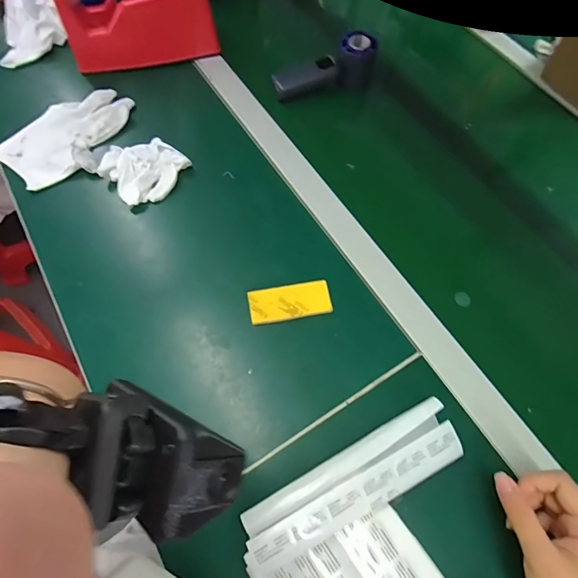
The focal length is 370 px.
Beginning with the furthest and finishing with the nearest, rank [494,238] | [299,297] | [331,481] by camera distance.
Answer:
[494,238], [299,297], [331,481]

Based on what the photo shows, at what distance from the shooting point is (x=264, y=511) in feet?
0.99

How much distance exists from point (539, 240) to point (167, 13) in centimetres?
59.1

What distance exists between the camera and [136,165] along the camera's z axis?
44.1 cm

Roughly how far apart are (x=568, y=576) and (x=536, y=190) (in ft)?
1.42

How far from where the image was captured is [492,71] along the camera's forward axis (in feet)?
2.18

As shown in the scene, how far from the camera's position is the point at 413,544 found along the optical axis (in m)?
0.31

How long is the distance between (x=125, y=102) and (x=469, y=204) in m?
0.51

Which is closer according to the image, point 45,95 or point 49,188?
point 49,188

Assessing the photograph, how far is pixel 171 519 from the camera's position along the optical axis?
0.11 m

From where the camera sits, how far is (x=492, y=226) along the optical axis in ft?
1.79

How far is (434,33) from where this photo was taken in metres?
0.73

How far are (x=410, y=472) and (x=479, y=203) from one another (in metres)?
0.40

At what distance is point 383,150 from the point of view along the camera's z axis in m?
0.56

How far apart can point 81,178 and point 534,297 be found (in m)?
0.63

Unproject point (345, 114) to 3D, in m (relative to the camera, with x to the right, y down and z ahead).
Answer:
(0.085, -0.261, 0.555)

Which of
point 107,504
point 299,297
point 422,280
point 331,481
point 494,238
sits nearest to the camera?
point 107,504

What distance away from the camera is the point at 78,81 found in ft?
1.98

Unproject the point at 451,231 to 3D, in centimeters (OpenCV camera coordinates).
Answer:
(25.6, -9.0, 58.1)

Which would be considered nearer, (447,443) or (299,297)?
(447,443)

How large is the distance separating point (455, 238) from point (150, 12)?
0.54m

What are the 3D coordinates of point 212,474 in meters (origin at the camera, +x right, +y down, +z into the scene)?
(-0.024, 0.059, 0.117)
